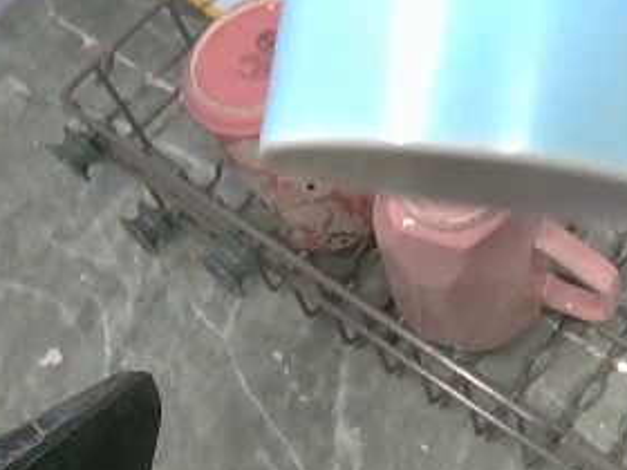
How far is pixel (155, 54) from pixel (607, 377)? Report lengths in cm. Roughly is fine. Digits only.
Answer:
38
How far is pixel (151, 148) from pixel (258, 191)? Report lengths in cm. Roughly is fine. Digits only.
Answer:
15
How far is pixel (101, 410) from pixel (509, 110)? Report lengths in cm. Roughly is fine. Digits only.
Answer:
7
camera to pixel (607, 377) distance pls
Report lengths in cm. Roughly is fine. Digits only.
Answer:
42
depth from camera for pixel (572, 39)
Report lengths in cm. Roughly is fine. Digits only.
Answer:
13
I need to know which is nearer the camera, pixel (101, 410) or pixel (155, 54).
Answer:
pixel (101, 410)
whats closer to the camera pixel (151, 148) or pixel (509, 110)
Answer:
pixel (509, 110)
